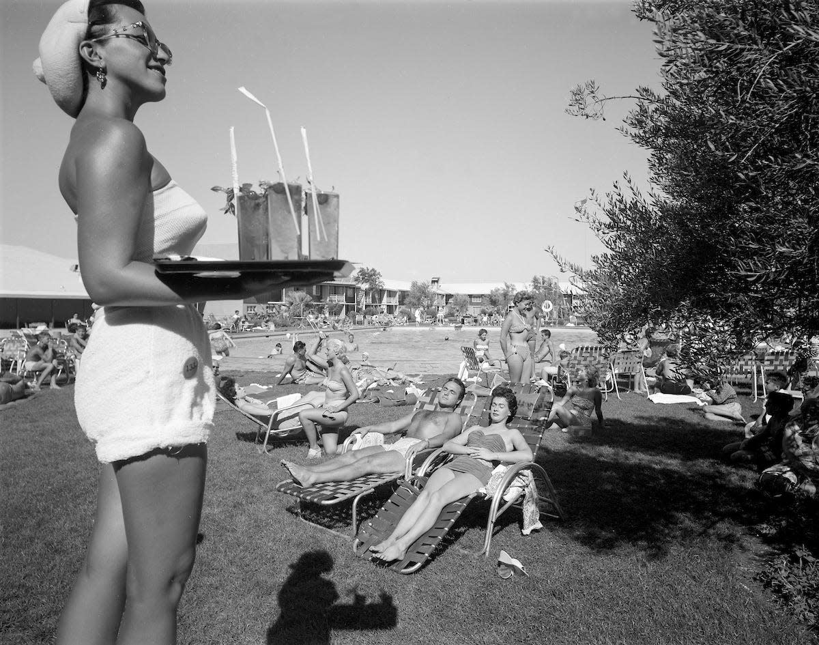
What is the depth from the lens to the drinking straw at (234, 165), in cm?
134.0
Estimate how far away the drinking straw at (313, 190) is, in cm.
137.7
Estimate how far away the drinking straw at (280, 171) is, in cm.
133.3
